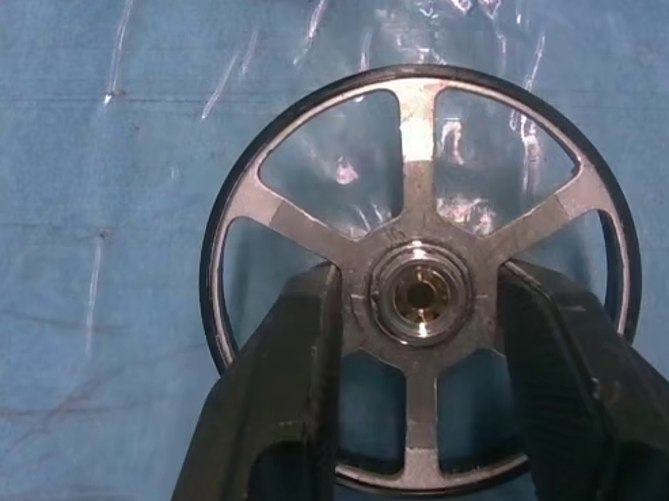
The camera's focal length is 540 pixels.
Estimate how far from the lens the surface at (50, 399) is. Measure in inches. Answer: Roughly 5.1 inches.
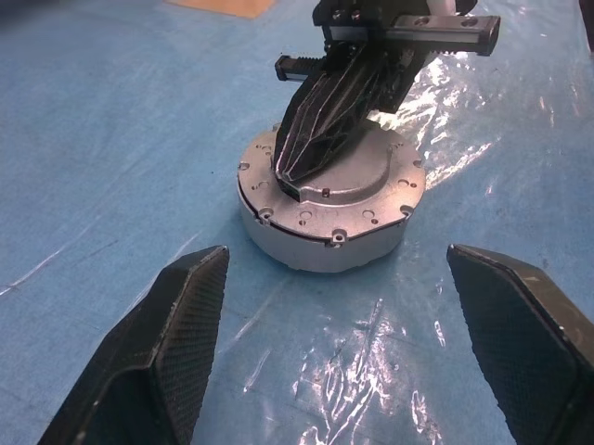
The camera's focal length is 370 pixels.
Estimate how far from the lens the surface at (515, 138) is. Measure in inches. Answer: Roughly 10.6 inches.
